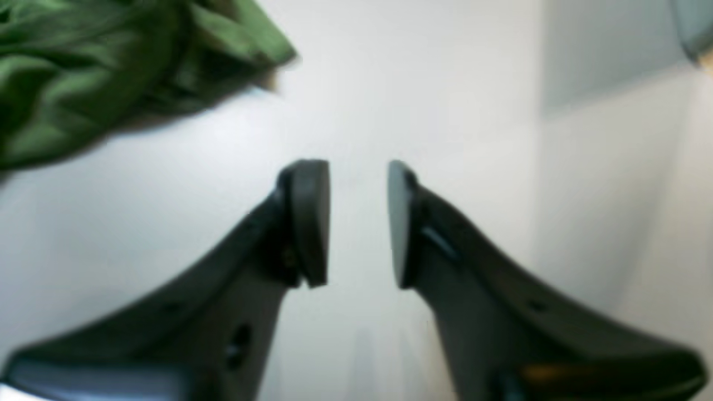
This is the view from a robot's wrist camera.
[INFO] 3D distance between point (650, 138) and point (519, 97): 121 millimeters
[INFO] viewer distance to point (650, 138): 265 millimeters
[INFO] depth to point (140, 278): 233 millimeters
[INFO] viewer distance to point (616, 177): 258 millimeters
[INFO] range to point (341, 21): 267 millimeters
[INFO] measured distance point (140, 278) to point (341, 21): 267 millimeters
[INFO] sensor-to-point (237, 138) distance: 250 millimeters
